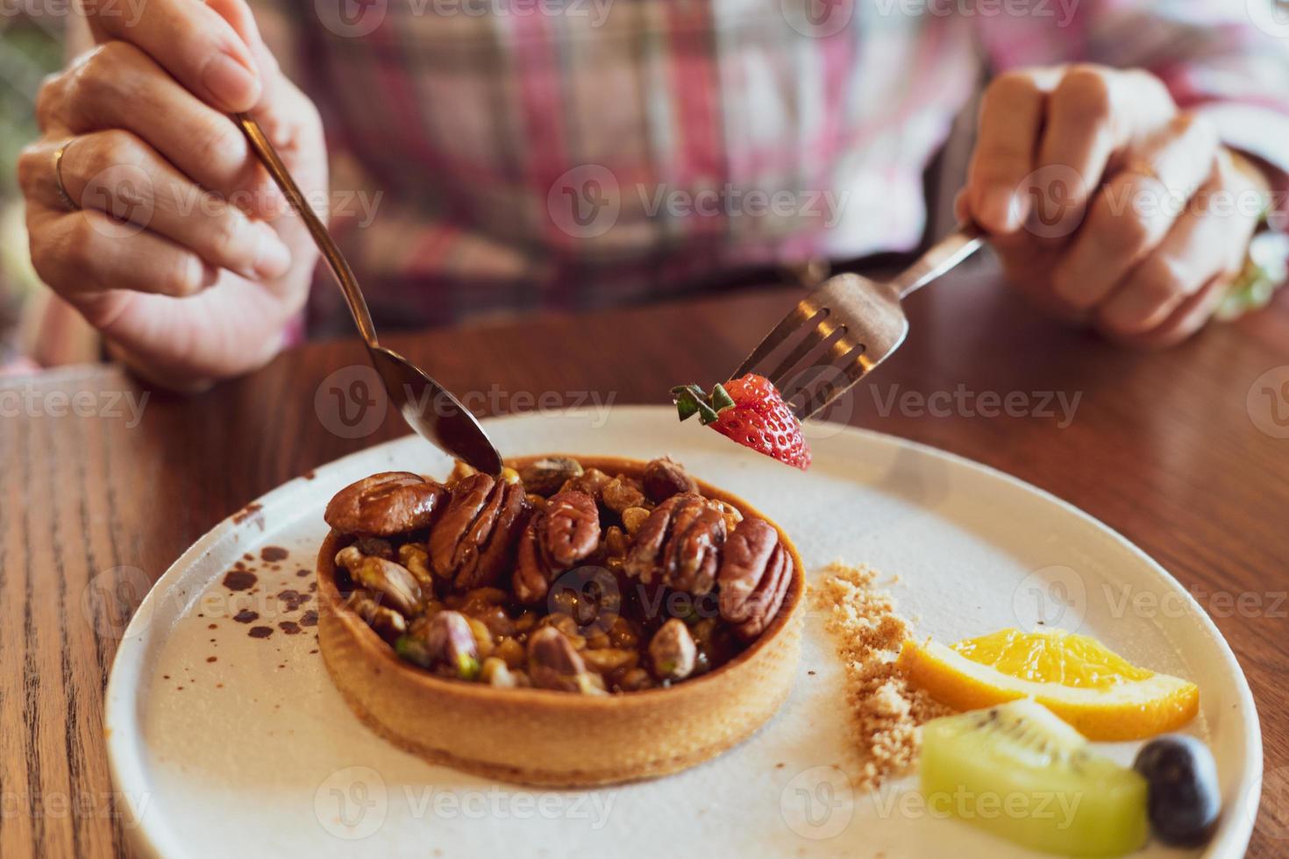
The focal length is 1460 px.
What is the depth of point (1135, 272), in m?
0.457
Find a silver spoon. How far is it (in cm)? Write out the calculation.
Location: (386, 361)
Edge pixels: (236, 116), (486, 472)
Span in pixels = √((486 - 236)² + (472 - 116)²) = 435 px
Physical span ≈ 10.9 cm
Depth = focal length · physical span / span in pixels = 1460 · 10.9 / 435 = 36.6 cm
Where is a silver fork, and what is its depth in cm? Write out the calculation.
Location: (848, 327)
Edge pixels: (773, 384), (977, 230)
Span in pixels = √((977 - 773)² + (384 - 230)²) = 256 px
Physical span ≈ 6.7 cm
Depth = focal length · physical span / span in pixels = 1460 · 6.7 / 256 = 38.2 cm
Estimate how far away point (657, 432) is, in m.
0.415
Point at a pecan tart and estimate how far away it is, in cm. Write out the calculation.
Location: (557, 618)
Edge pixels: (321, 603), (797, 630)
Span in pixels = √((797 - 321)² + (630 - 603)²) = 477 px
Physical span ≈ 10.0 cm
Depth = focal length · physical span / span in pixels = 1460 · 10.0 / 477 = 30.6 cm
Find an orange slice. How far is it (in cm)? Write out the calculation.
Location: (1055, 681)
Edge pixels: (900, 653), (1196, 707)
Span in pixels = √((1196 - 900)² + (707 - 653)²) = 301 px
Physical span ≈ 6.3 cm
Depth = focal length · physical span / span in pixels = 1460 · 6.3 / 301 = 30.6 cm
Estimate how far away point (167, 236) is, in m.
0.368
